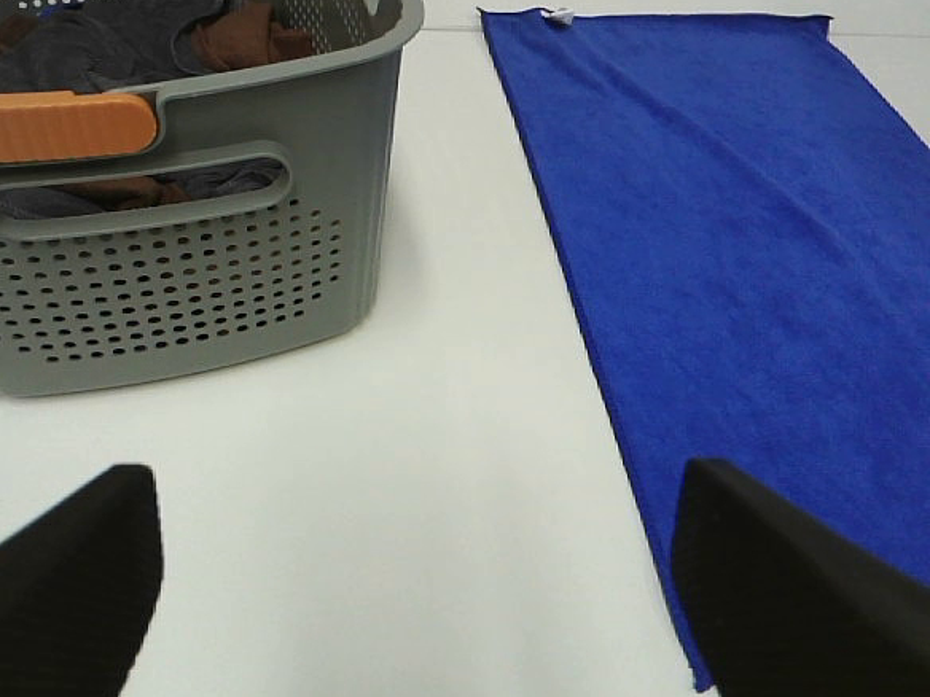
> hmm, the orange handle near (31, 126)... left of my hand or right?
left
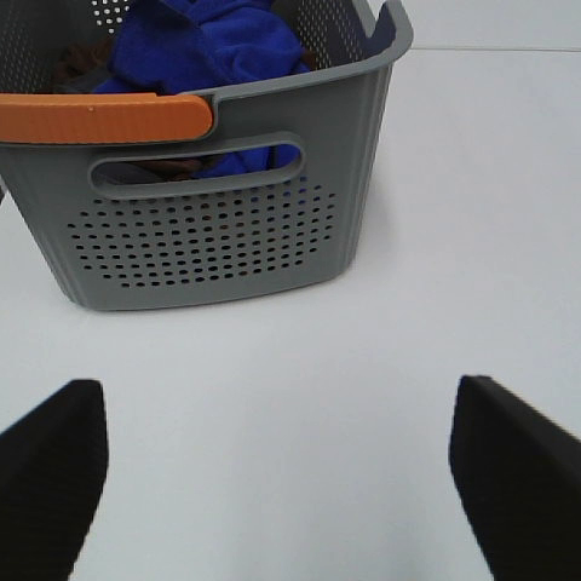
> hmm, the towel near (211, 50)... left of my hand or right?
left
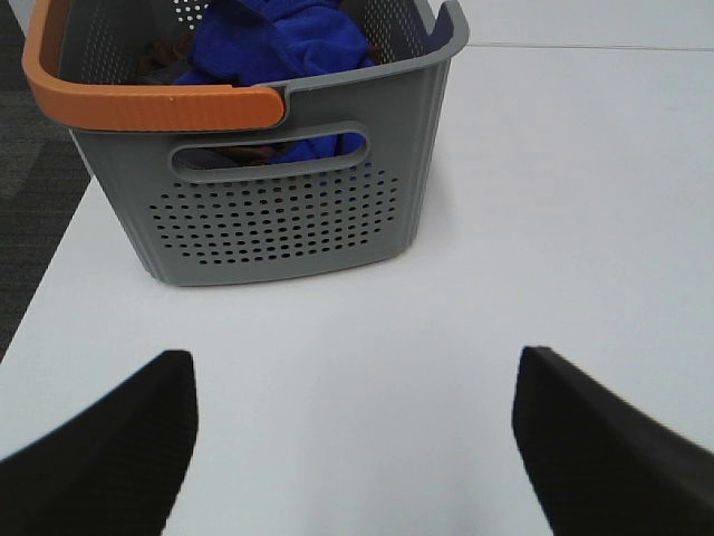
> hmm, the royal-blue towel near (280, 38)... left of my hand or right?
left
